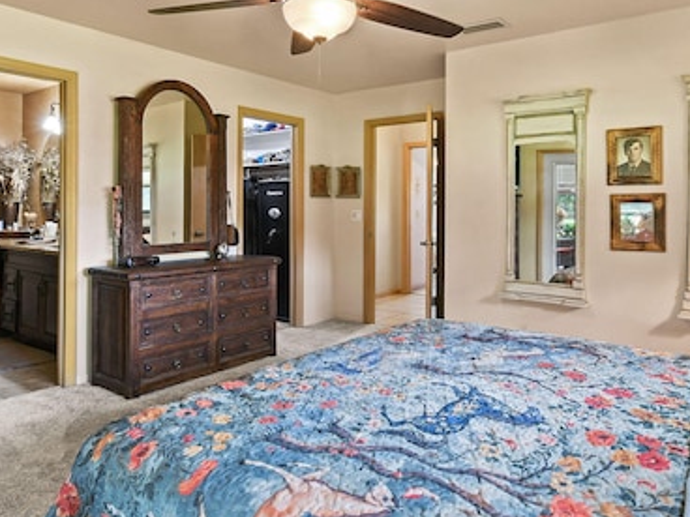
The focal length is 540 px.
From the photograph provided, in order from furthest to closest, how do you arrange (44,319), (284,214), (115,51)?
1. (284,214)
2. (44,319)
3. (115,51)

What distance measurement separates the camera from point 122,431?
146 centimetres

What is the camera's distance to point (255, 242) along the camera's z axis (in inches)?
220

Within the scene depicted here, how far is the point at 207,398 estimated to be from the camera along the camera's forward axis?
1.64m

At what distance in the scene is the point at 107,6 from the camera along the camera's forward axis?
3.10m

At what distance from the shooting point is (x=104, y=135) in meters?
3.72

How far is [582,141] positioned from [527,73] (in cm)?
63

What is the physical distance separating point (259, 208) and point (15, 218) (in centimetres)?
260

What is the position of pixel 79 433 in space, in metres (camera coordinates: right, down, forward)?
(-1.42, 0.92, 2.97)

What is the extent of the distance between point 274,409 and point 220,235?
3.04 m

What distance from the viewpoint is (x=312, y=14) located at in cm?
210

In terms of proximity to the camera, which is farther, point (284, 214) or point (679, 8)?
point (284, 214)

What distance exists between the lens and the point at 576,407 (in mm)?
1580

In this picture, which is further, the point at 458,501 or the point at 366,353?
the point at 366,353

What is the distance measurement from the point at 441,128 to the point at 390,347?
9.38 feet

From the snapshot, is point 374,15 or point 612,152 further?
point 612,152

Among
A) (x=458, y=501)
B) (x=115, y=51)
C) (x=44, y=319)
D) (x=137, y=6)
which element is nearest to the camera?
(x=458, y=501)

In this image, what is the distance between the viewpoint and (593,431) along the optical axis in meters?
1.41

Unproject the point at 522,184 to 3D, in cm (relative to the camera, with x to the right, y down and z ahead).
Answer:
(128, -55, 382)

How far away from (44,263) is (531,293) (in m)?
3.82

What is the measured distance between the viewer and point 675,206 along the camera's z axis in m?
3.26

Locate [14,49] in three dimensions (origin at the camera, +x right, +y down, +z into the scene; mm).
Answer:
(-2059, -1307, 3210)

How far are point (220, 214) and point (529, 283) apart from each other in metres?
2.46
